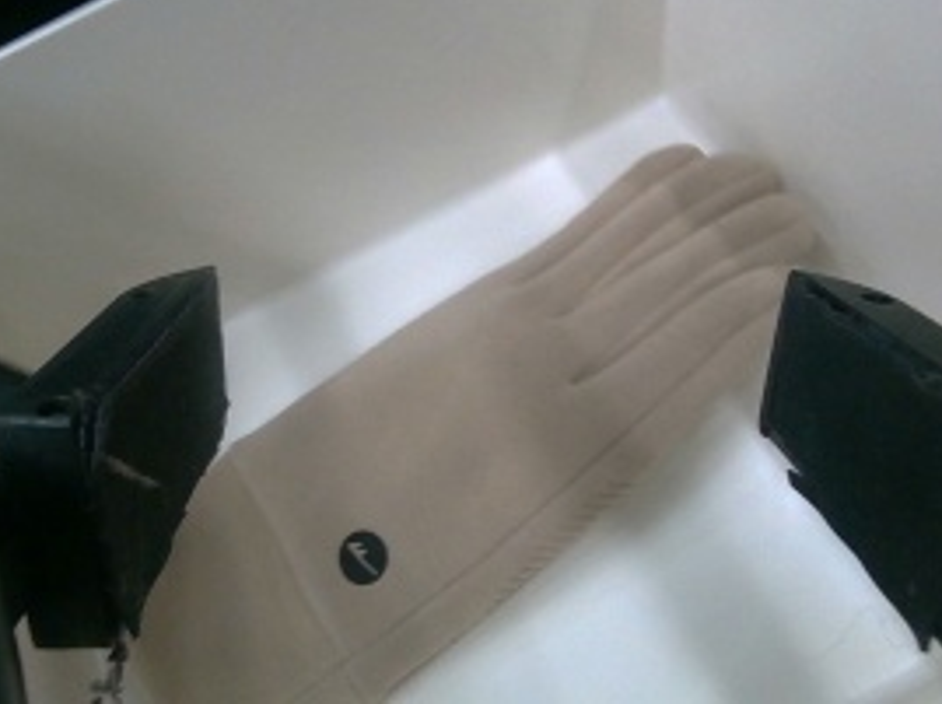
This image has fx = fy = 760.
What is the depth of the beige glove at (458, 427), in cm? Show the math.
Physical span ≈ 8.2 cm
Endpoints: (390, 338), (556, 555)
Apparent span = sqrt((556 - 390)^2 + (555 - 338)^2) = 273 px
Depth = focal length * physical span / apparent span = 760 * 8.2 / 273 = 22.8 cm
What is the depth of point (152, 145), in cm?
22.4
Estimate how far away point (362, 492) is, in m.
0.226
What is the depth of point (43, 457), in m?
0.062
